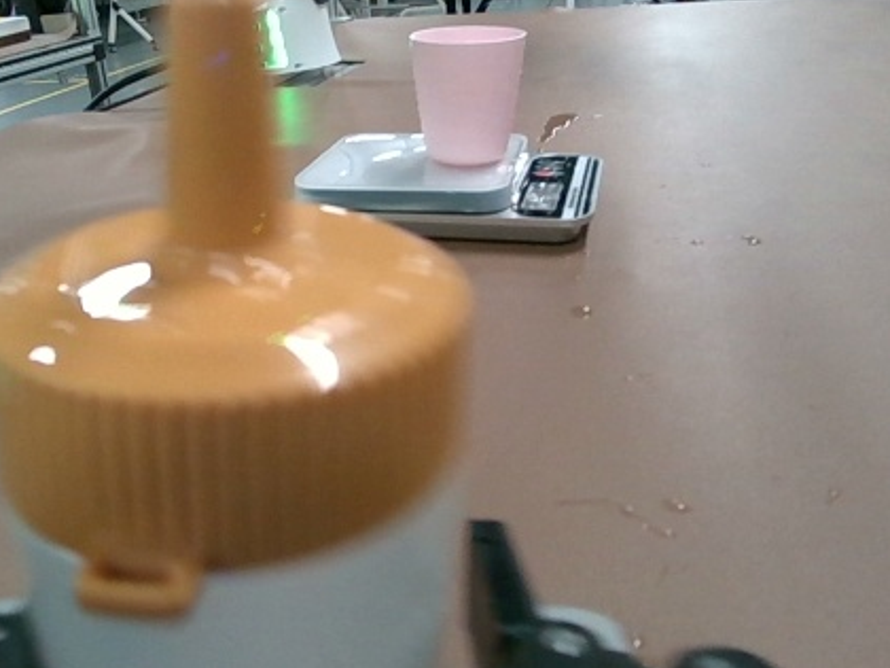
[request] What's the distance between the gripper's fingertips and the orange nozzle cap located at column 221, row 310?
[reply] About 0.089 metres from the orange nozzle cap located at column 221, row 310.
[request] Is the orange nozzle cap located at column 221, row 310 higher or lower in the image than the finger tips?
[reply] The orange nozzle cap located at column 221, row 310 is higher in the image.
